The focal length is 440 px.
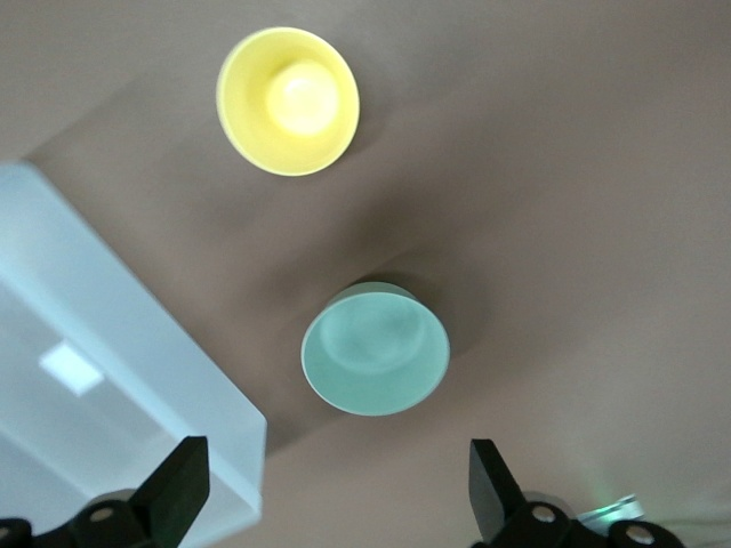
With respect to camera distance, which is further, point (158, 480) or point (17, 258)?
point (17, 258)

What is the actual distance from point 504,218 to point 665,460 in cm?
36.7

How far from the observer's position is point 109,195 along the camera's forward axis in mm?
339

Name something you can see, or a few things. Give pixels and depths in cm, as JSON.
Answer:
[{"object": "bowl", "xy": [377, 348], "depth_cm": 41.4}, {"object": "cup", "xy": [288, 101], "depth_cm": 31.5}]

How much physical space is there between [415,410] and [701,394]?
0.988ft

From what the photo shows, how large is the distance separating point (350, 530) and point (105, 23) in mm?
543

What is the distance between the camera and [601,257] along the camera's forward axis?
384mm

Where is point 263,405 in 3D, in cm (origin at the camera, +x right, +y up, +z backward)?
(-10.4, -12.5, -43.4)

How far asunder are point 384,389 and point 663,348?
277mm

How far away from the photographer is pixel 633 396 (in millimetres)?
454

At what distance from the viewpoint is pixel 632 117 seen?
1.096 feet

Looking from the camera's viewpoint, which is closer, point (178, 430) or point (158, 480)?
point (158, 480)

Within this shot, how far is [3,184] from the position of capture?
29.0 cm

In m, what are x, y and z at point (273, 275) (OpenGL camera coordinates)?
(-0.081, 0.003, -0.375)

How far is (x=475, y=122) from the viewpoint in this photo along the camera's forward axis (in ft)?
1.08

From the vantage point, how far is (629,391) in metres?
0.45

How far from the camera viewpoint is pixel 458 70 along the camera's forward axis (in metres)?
0.31

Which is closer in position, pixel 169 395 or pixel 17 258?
pixel 17 258
